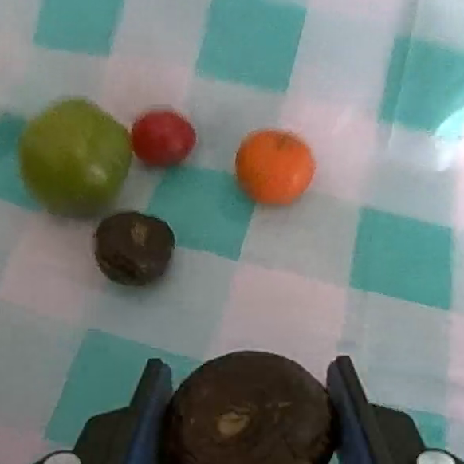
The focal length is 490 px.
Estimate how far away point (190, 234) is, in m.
0.248
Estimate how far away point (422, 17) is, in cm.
26.4
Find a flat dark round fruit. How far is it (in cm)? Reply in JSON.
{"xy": [250, 434], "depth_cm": 9.6}
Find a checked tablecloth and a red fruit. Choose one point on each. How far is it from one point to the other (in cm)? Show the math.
Checked tablecloth: pixel (414, 238), depth ≈ 25.5 cm
Red fruit: pixel (163, 136), depth ≈ 26.0 cm
Gap in the image plane ≈ 14.7 cm
Depth gap = 26.0 - 25.5 = 0.5 cm
Total distance = √(gap in the image plane² + depth gap²) = √(14.7² + 0.5²) = 14.7 cm
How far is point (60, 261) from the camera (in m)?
0.233
